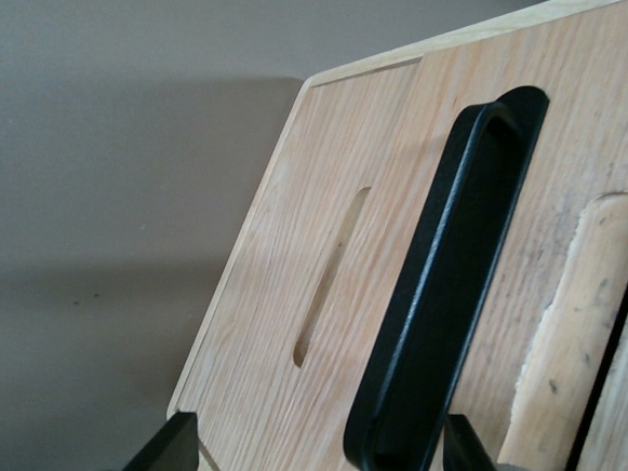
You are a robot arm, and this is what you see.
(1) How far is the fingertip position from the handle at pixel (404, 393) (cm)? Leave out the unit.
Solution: 3.4
